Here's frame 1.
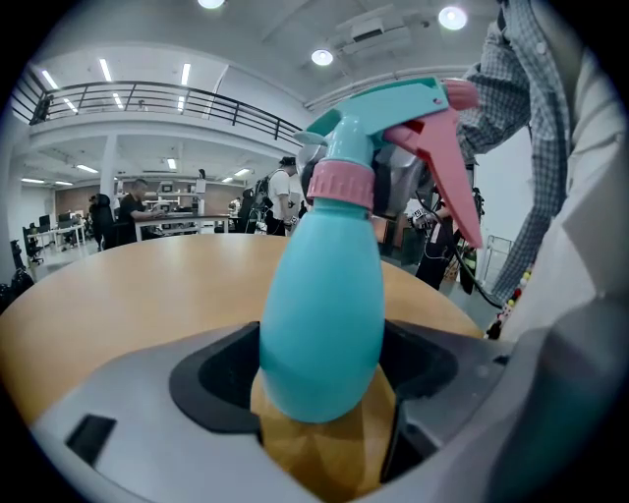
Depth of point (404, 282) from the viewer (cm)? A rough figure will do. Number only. 30
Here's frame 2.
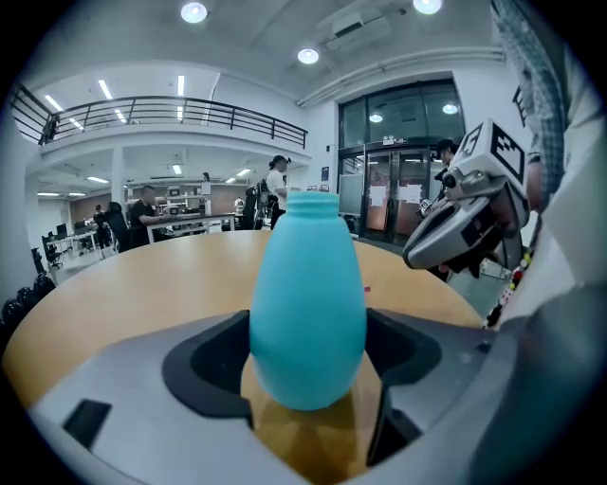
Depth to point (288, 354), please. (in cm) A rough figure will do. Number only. 7
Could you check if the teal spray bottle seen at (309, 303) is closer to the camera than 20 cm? Yes
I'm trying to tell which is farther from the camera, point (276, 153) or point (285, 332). point (276, 153)
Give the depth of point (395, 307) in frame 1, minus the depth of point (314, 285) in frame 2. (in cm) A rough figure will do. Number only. 14
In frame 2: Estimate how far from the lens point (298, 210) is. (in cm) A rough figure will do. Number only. 8
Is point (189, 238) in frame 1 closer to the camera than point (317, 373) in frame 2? No
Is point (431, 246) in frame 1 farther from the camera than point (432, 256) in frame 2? Yes
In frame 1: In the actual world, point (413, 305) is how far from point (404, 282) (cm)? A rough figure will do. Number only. 10
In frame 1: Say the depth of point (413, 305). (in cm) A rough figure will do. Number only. 21
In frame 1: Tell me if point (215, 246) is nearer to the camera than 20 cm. No
